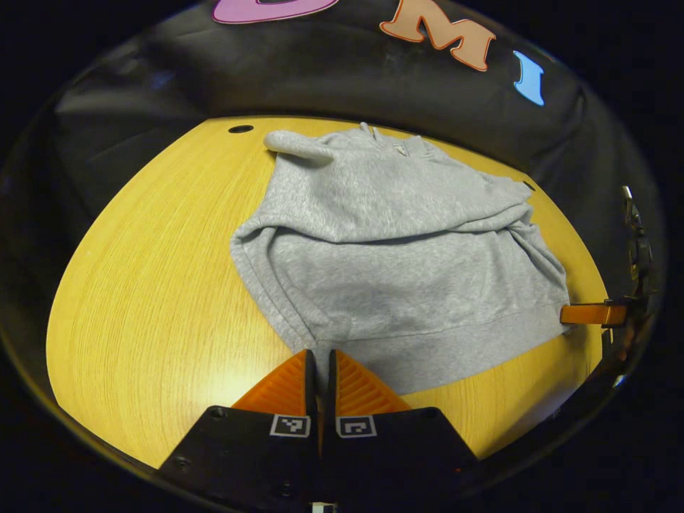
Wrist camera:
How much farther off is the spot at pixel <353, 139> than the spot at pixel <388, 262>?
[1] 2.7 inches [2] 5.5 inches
2
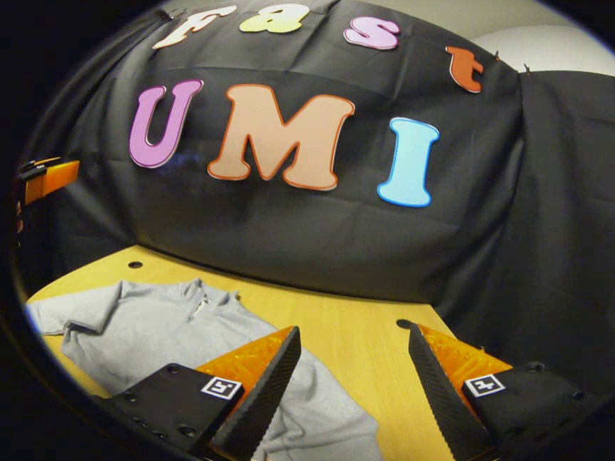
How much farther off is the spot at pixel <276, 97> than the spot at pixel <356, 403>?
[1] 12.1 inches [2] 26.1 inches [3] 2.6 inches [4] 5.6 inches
1
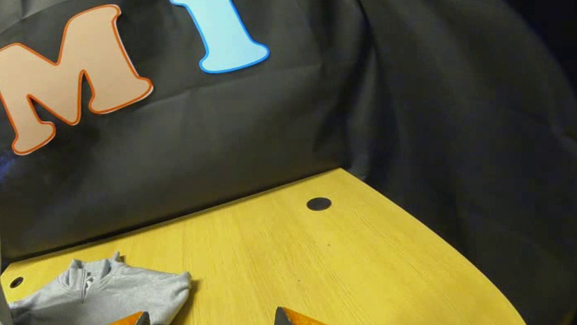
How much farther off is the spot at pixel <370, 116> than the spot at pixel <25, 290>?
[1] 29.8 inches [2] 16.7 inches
2
